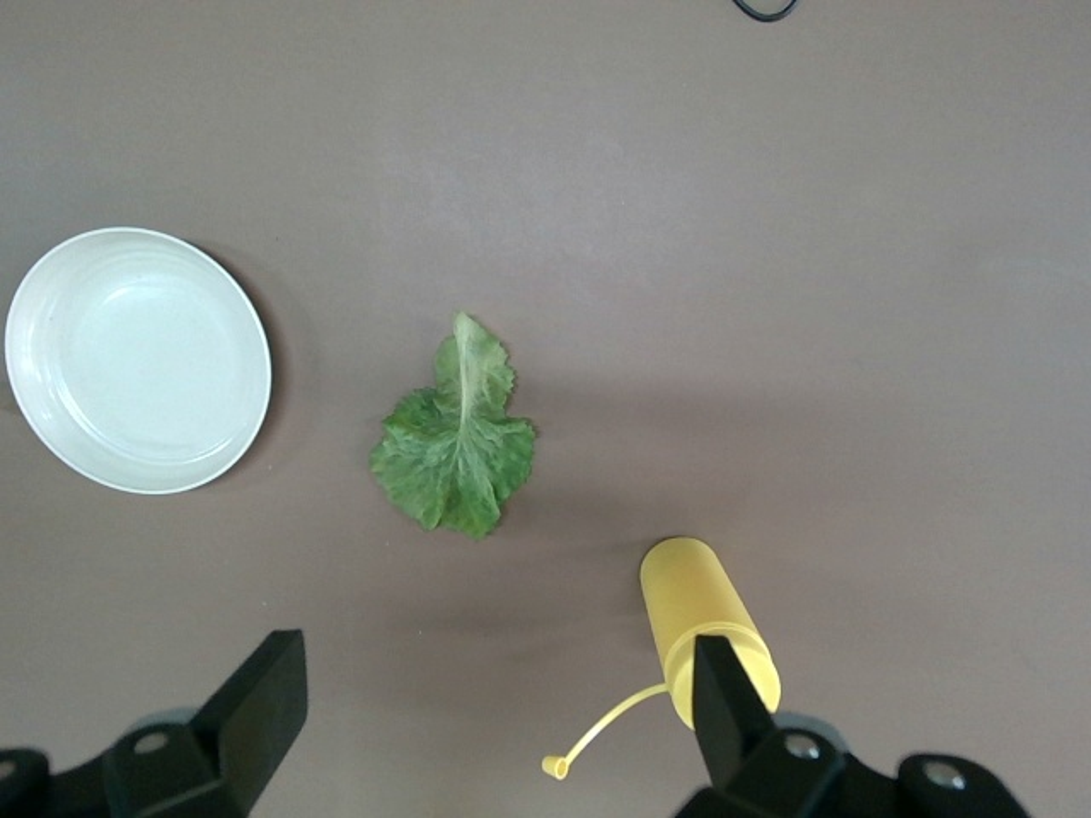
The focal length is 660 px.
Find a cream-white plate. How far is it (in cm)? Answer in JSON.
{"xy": [133, 341], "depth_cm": 50.3}
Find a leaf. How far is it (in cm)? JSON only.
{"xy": [452, 455], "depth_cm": 50.3}
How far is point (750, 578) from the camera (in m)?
0.534
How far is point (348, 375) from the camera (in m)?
0.511
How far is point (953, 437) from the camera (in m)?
0.509
